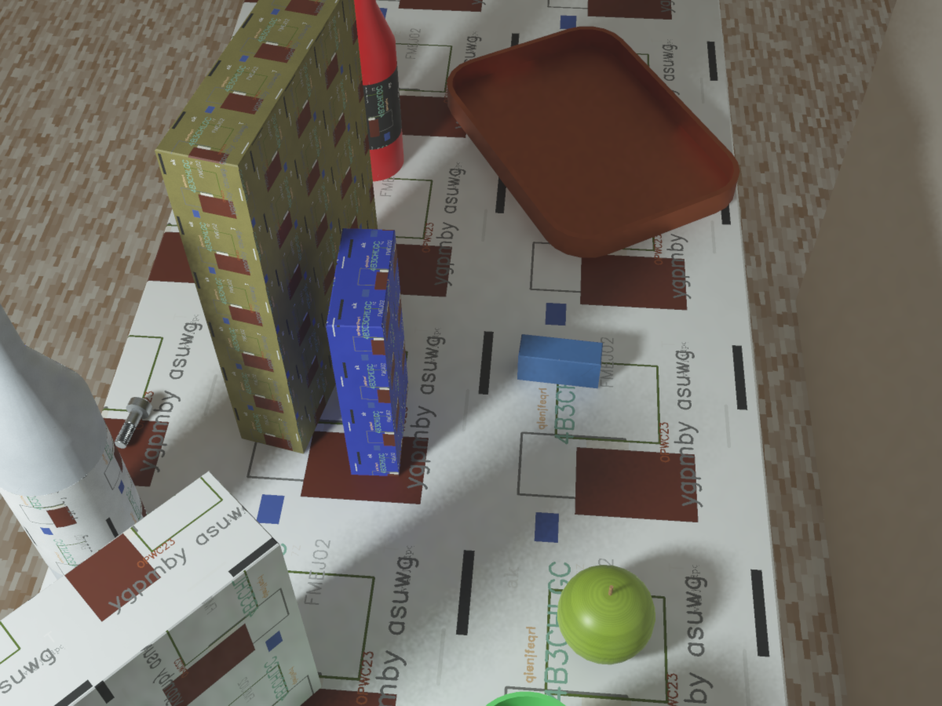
[request] whether the spot at 809,119 is farther from the viewer than the spot at 639,9
(yes/no)
[reply] yes
[request] whether the box located at 273,205 is farther from the viewer than the tray located at 591,140
(yes/no)
[reply] no
[request] whether the spot at 789,249 is farther from the viewer than the bolt located at 136,413
(yes/no)
[reply] yes
[request] whether the spot at 301,573 is farther from the viewer than the spot at 29,204
(yes/no)
[reply] no
[request] whether the spot at 224,592 is farther from the viewer than the spot at 594,591
(yes/no)
[reply] no
